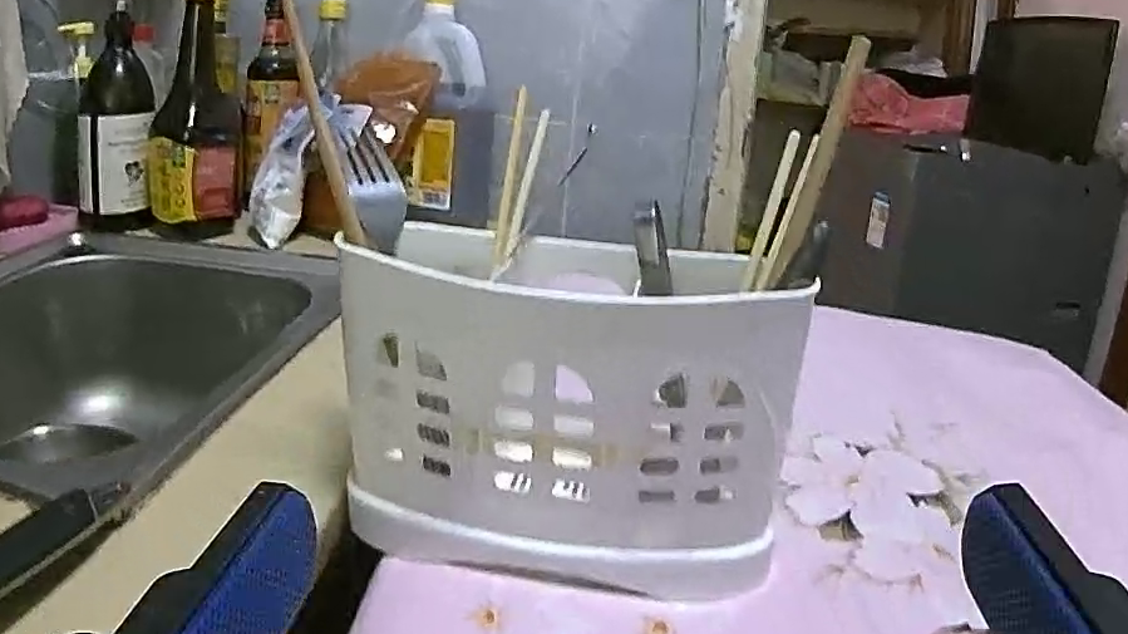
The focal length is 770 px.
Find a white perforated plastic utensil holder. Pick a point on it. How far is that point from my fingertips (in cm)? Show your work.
Where the fingertips would meet: at (629, 472), depth ≈ 13.1 cm
White perforated plastic utensil holder: at (602, 441), depth ≈ 27.5 cm
Forward = object depth − fingertip depth = 27.5 − 13.1 = 14.4 cm
Right of the fingertips ≈ -1.0 cm
Down from the fingertips ≈ 2.7 cm
Total distance = √(forward² + right² + down²) = √(14.4² + (-1.0)² + 2.7²) = 14.7 cm
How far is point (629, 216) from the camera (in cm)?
89.7
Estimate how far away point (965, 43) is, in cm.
197.2
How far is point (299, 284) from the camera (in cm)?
61.7
